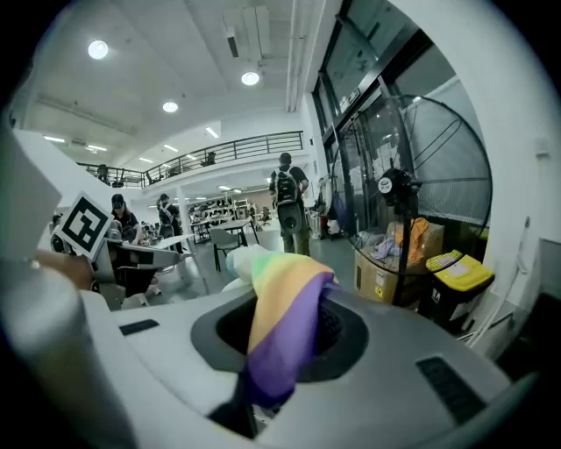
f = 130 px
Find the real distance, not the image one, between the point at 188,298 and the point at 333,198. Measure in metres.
I get 3.182 metres.
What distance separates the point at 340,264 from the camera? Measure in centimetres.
188.3 centimetres from the camera.
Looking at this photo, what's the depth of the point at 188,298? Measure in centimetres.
137.0 centimetres.
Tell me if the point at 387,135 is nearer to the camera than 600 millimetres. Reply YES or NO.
NO
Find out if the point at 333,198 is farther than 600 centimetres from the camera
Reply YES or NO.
NO
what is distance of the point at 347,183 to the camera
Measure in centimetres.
276.2 centimetres from the camera.
